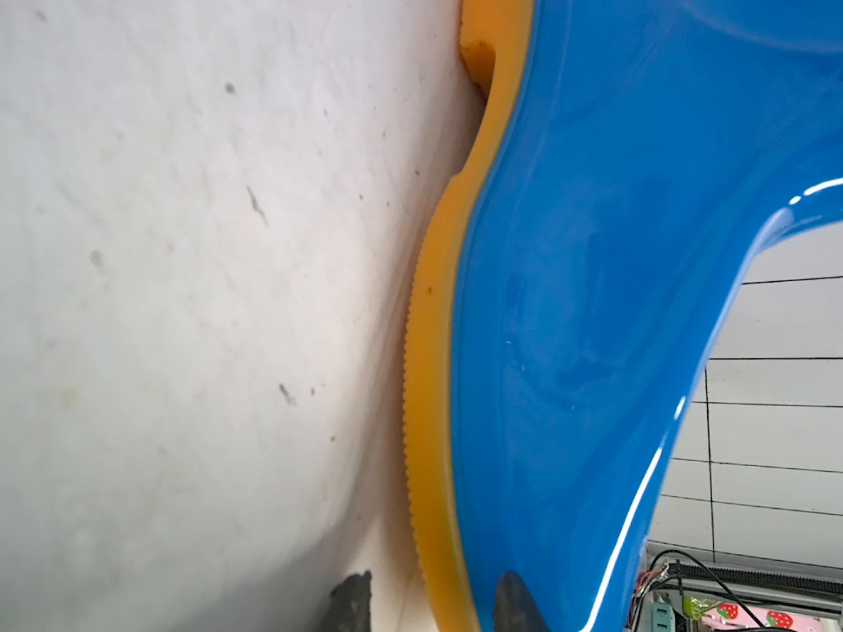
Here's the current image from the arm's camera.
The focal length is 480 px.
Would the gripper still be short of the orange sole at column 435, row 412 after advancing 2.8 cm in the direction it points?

No

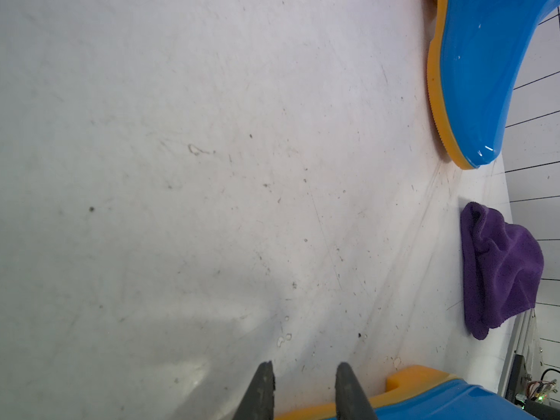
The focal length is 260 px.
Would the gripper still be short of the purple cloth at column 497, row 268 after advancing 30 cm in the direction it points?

No

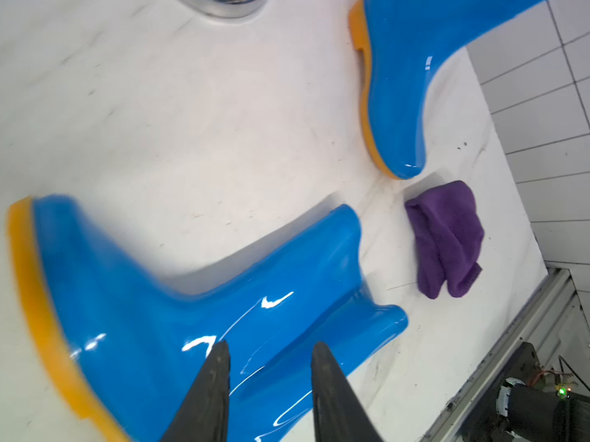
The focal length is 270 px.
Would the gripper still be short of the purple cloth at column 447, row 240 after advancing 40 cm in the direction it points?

No

